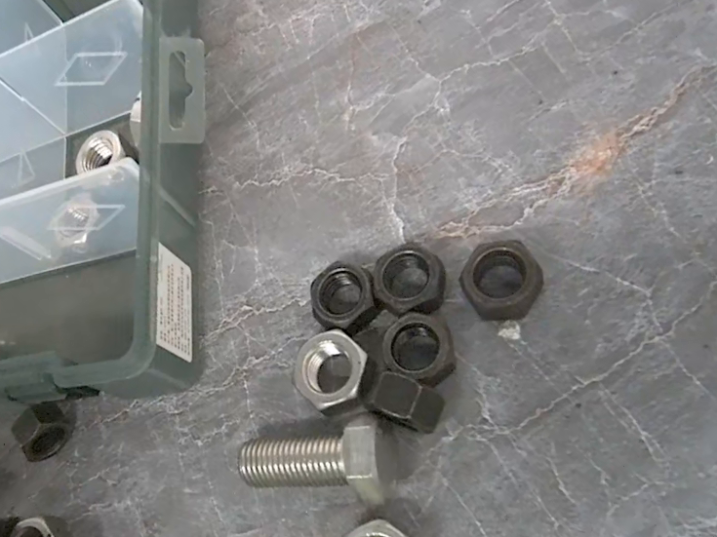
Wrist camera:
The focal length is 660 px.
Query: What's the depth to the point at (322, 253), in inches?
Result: I'd say 9.8 inches.
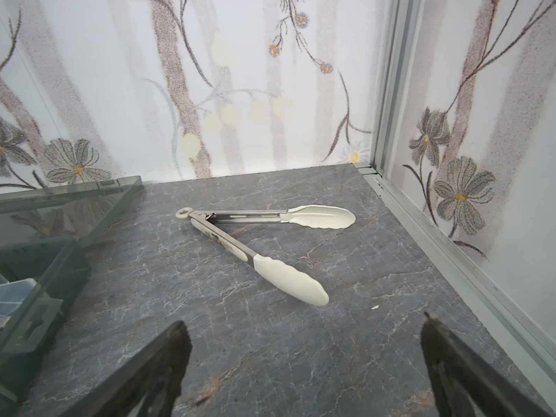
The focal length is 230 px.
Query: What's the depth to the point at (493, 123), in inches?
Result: I'd say 10.1 inches.
